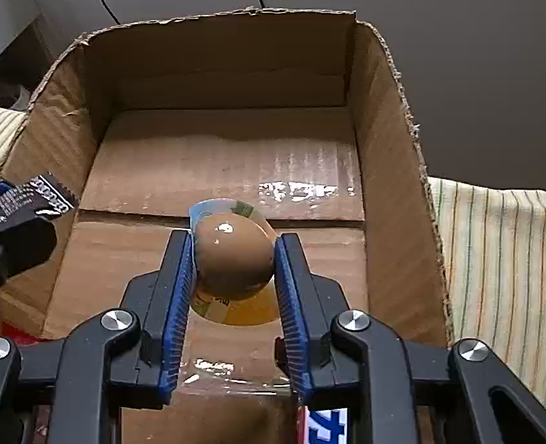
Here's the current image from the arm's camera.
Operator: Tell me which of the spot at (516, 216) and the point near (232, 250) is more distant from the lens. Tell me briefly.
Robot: The spot at (516, 216) lies farther out.
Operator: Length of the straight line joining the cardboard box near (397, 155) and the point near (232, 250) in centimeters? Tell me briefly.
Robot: Close to 8.3 cm.
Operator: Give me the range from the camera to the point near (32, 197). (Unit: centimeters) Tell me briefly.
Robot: I'd say 12.6 cm.
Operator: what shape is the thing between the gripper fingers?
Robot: The brown part is rounded, almost like a ball.
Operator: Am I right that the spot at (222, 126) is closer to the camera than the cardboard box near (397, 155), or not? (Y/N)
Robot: N
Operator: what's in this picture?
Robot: A black gripper with blue-edged fingers is holding a shiny brown rounded item over an open cardboard box, with striped fabric off to the right.
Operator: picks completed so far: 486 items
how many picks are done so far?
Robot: 486 items
